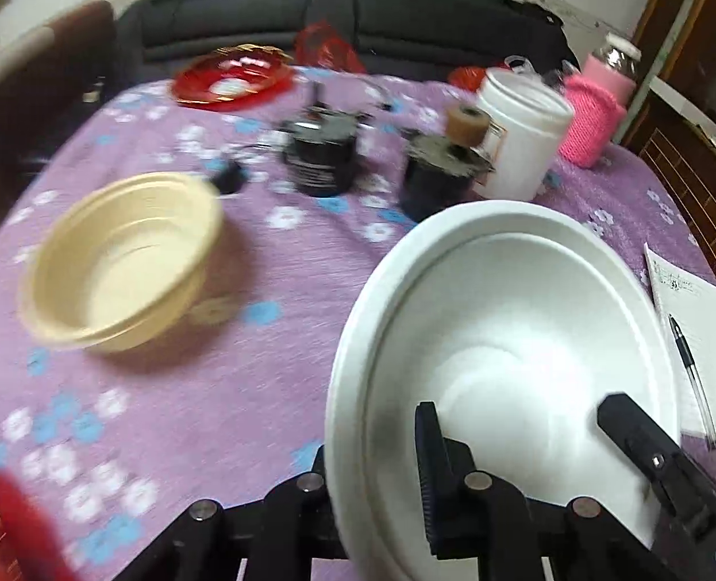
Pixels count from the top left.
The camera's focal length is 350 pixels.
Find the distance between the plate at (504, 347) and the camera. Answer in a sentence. The estimated depth of the plate at (504, 347) from the camera is 14.7 cm.
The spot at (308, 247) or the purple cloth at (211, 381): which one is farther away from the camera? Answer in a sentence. In this photo, of the spot at (308, 247) and the purple cloth at (211, 381), the more distant one is the spot at (308, 247).
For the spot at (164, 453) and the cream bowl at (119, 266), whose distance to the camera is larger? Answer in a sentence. Of the spot at (164, 453) and the cream bowl at (119, 266), the one with the larger depth is the cream bowl at (119, 266).
